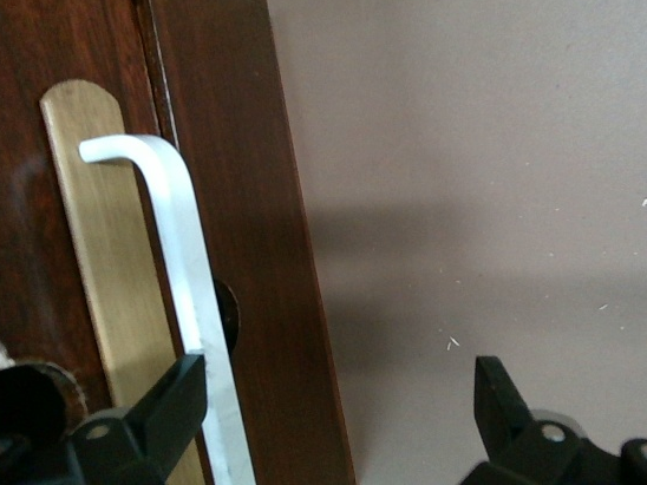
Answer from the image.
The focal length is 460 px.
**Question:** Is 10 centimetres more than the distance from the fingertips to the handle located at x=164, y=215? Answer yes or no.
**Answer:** Yes

